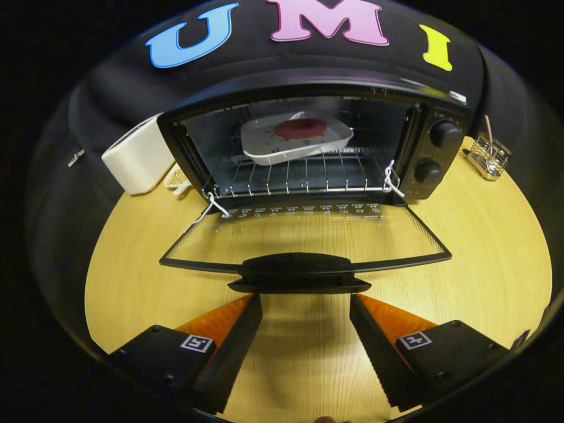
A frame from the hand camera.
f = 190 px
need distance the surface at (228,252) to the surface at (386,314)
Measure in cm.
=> 20.5
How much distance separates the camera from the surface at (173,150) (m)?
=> 0.173
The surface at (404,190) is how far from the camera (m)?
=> 0.228
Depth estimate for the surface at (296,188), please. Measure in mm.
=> 245
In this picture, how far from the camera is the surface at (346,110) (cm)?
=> 33.0
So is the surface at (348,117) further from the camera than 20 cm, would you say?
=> Yes.
